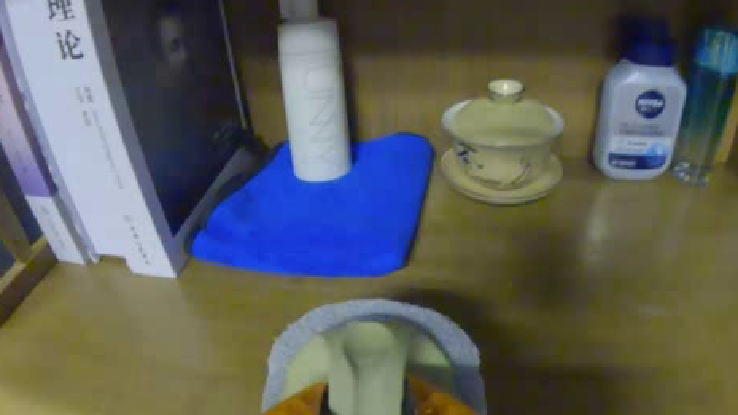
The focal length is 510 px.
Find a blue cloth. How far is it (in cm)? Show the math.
Location: (291, 226)
Edge pixels: (218, 205), (420, 205)
Size in pixels = 420 - 218 = 202 px
True size: about 13.1 cm
Depth = focal length * true size / size in pixels = 510 * 13.1 / 202 = 33.1 cm
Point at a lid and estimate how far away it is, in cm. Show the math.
Location: (504, 118)
Edge pixels: (444, 112), (557, 112)
Size in pixels = 557 - 444 = 113 px
True size: about 7.9 cm
Depth = focal length * true size / size in pixels = 510 * 7.9 / 113 = 35.7 cm
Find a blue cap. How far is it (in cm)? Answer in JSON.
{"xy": [716, 54], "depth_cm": 29.1}
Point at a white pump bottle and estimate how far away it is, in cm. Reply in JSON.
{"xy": [306, 38], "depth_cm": 32.9}
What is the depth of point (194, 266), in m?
0.310
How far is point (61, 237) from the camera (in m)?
0.302
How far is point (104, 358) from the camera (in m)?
0.239
